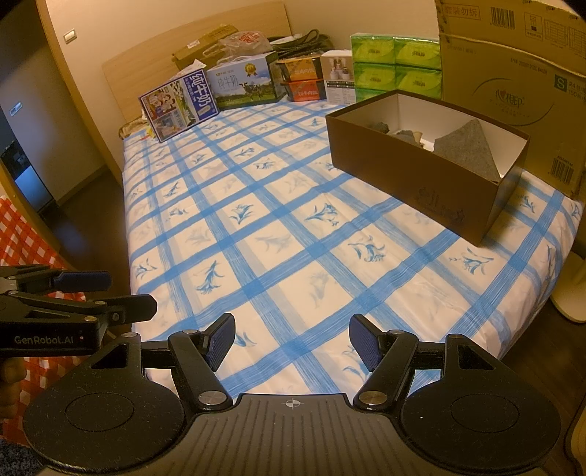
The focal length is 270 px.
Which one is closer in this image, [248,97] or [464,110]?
[464,110]

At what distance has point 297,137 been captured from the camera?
695mm

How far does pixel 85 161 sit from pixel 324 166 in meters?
2.90

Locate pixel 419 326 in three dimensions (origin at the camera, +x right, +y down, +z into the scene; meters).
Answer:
(0.155, 0.089, 0.300)

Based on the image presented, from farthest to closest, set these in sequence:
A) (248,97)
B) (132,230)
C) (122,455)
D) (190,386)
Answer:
1. (248,97)
2. (132,230)
3. (190,386)
4. (122,455)

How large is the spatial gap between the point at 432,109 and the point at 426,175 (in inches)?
10.80

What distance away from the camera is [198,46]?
1.22m

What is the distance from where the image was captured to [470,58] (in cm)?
39.7

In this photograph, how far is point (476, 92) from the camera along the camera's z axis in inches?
17.57

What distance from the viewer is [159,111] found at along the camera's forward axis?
88.0 cm

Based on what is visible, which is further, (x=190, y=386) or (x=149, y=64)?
(x=149, y=64)

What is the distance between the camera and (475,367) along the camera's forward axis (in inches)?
2.67

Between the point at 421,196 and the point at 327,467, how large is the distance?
439 millimetres

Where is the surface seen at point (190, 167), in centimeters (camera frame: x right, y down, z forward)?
(-28.9, -24.4, 71.8)

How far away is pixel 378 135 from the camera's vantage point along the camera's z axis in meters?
0.40

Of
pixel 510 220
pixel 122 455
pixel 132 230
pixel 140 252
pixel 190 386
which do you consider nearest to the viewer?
pixel 122 455

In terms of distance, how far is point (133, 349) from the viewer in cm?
7.3

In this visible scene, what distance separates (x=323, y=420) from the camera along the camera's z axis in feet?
0.16

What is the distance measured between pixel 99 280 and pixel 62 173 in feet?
10.20

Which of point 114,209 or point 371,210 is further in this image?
point 114,209

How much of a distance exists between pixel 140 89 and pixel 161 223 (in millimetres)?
1418

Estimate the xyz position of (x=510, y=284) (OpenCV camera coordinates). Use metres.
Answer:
(0.308, 0.044, 0.296)

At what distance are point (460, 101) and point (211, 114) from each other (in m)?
0.93
